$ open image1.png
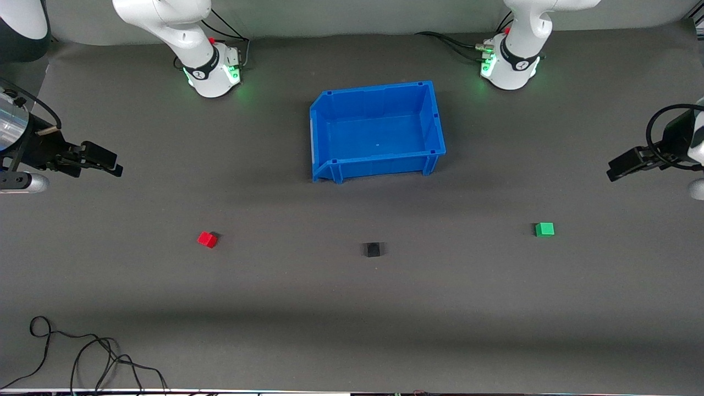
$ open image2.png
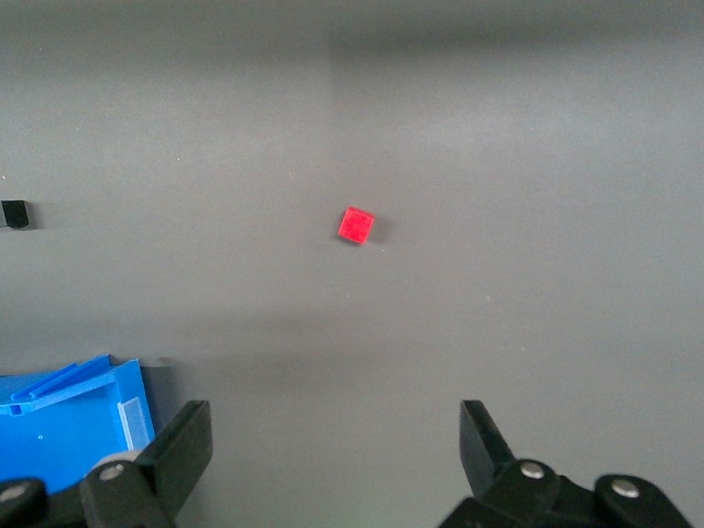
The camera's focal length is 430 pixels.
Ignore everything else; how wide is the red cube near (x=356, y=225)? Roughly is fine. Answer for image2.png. about 41 mm
